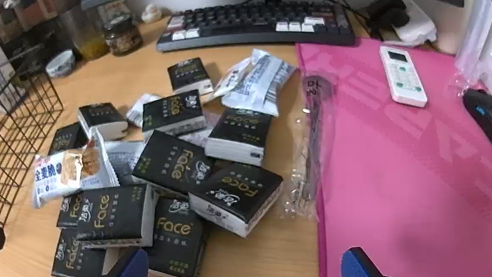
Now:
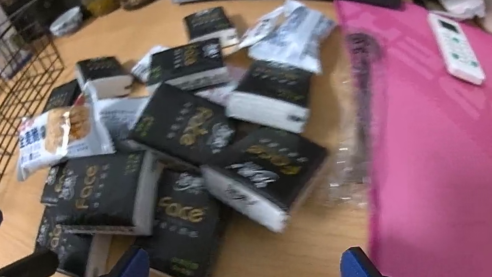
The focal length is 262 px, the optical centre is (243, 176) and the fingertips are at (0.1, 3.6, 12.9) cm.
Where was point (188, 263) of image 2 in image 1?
[181, 264]
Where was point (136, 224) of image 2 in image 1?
[142, 237]
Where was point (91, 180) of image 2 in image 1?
[104, 206]
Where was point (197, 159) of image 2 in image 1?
[185, 189]
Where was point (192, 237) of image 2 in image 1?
[183, 245]
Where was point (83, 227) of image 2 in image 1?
[100, 242]
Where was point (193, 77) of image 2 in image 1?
[178, 125]
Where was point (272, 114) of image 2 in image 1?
[239, 153]
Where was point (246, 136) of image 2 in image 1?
[220, 170]
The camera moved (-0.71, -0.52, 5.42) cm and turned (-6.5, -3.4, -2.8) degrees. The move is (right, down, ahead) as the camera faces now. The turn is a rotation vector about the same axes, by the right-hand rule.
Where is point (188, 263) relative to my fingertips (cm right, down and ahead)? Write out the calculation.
Match in image 1: (181, 264)
Lens distortion: small
Corrected for the turn = (181, 264) rotated by (6.5, 3.4, 2.8) degrees = (195, 229)
Disparity in y = 229 - 263 = -34 px
Pixels from centre = 229 - 176 = 53 px
Depth = (focal length * move down - pixels from centre * move ahead) / disparity = (262 * (-0.52) - 53 * 5.42) / (-34) = (-136.24 - 287.26) / (-34) = -423.5 / (-34) = 12.5 cm
Right of the camera: about -2.8 cm
Down from the camera: about 4.3 cm
Offset = (right, down, depth) - fingertips = (-2.8, 4.3, 12.5) - (0.1, 3.6, 12.9) = (-2.9, 0.7, -0.4) cm
Between the fingers? maybe
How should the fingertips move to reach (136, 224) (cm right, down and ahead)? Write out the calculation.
Match in image 1: (142, 237)
Lens distortion: too large to triangulate
Depth by eye: about 12.3 cm
Right of the camera: about -5.5 cm
Down from the camera: about 2.4 cm
Offset = (right, down, depth) - fingertips = (-5.5, 2.4, 12.3) - (0.1, 3.6, 12.9) = (-5.6, -1.2, -0.6) cm
Between the fingers? no
